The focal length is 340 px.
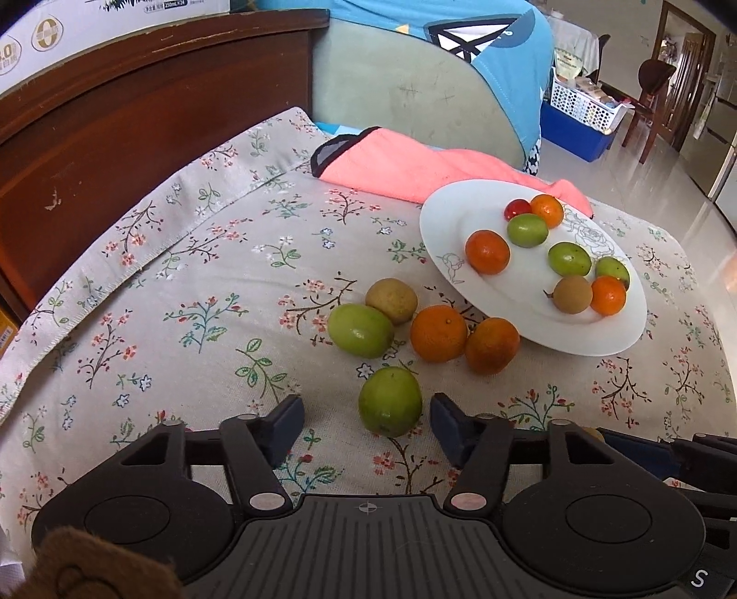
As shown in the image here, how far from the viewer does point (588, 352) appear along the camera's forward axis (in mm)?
181

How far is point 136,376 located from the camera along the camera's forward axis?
0.556ft

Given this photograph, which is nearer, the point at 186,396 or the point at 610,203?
the point at 186,396

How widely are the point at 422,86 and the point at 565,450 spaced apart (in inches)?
17.49

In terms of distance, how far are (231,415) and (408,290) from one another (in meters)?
0.118

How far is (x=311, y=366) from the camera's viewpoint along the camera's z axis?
18.3cm

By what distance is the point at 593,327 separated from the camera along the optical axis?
7.91 inches

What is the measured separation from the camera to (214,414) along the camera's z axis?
0.160 m

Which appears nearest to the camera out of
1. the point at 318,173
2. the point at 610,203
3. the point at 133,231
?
the point at 133,231

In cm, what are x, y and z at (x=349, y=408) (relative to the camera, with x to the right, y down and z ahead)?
(-1.0, 4.5, 17.0)

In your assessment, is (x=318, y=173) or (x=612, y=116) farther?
(x=612, y=116)

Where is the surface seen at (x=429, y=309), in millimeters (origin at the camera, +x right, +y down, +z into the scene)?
(33, -5, 185)

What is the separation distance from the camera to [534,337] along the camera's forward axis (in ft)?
0.610

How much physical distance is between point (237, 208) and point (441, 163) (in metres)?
0.197

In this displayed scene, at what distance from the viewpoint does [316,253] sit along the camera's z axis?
0.789 ft

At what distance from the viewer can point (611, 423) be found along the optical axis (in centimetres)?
16.4

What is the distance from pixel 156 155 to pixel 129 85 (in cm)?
7.5

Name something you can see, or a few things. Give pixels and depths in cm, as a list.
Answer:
- table [194, 295]: 21.1 cm
- green fruit [390, 401]: 14.7 cm
